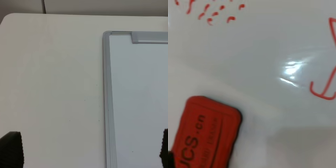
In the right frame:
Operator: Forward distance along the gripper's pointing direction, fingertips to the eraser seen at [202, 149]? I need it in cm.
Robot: 11.6
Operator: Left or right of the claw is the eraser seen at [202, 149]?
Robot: left
